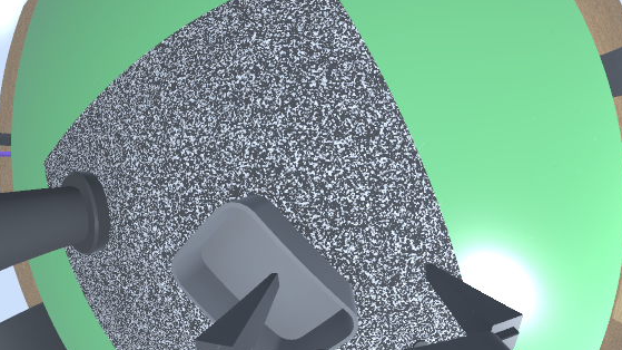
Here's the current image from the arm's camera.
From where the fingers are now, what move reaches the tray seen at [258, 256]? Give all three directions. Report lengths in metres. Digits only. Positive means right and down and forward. [-0.070, -0.008, 0.014]
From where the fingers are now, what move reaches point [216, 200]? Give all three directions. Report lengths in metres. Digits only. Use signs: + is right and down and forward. [-0.104, -0.051, 0.018]
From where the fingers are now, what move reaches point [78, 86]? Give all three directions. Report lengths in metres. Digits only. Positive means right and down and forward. [-0.323, -0.178, 0.017]
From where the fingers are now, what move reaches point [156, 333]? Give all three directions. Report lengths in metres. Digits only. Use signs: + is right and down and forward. [-0.203, 0.099, 0.016]
